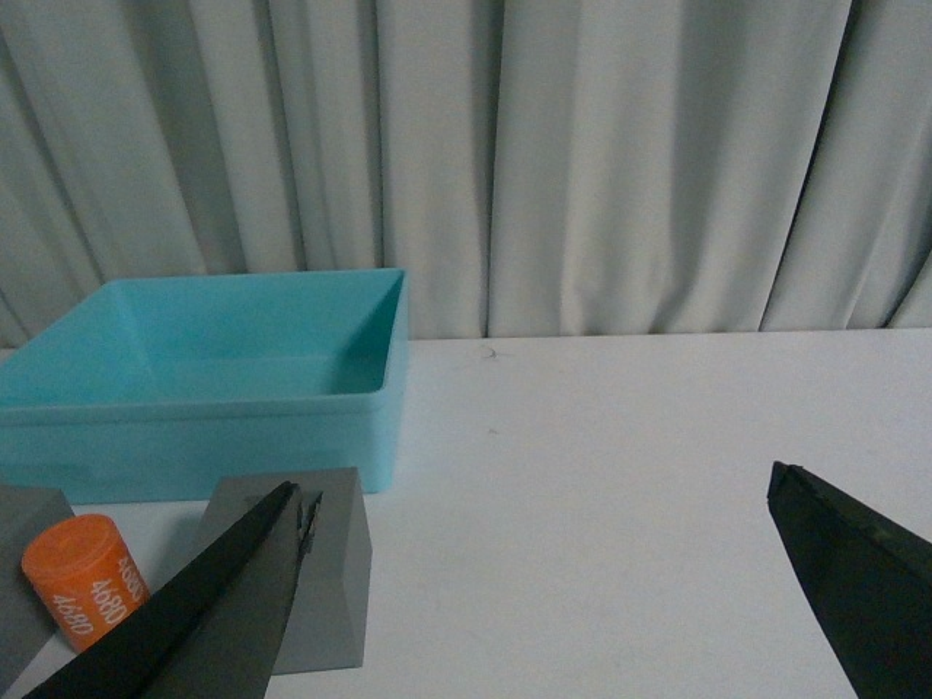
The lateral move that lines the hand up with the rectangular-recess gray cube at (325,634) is 8.8 cm left.
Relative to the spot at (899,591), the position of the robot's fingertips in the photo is higher.
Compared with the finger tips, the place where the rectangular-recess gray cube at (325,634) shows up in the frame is lower.
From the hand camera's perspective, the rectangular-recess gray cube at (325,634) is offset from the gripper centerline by 23.0 cm down.
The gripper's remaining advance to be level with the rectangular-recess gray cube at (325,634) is 12.8 cm.
